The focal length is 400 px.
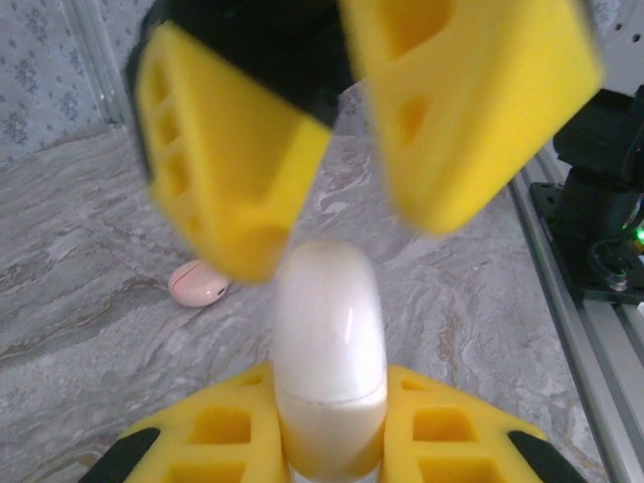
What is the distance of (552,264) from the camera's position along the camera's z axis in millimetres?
372

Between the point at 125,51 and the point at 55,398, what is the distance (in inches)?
26.90

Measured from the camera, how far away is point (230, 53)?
0.103 m

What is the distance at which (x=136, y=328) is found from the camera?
31.4 cm

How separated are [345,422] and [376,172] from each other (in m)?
0.492

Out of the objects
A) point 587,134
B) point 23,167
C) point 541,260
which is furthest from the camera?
point 23,167

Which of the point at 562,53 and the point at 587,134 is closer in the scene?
the point at 562,53

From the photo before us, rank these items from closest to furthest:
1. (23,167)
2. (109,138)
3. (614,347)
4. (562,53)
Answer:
(562,53) → (614,347) → (23,167) → (109,138)

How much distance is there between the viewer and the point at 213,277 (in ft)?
1.098

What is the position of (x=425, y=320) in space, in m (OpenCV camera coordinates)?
(0.079, 0.063, 0.316)

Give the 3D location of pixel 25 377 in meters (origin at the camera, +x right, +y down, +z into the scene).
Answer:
(-0.214, 0.097, 0.278)

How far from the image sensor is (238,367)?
282 millimetres

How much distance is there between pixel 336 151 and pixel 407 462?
1.855 ft

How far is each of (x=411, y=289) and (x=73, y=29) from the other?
0.751 metres

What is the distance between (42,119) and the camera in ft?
2.146

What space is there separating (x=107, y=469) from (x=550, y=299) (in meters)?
0.361

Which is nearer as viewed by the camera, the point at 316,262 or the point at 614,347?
the point at 316,262

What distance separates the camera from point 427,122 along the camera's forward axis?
2.06 inches

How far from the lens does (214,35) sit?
3.96 inches

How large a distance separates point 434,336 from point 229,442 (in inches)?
10.07

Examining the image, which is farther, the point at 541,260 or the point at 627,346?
the point at 541,260

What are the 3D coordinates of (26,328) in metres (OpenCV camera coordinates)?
(-0.243, 0.070, 0.315)

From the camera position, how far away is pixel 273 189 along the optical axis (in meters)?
0.102
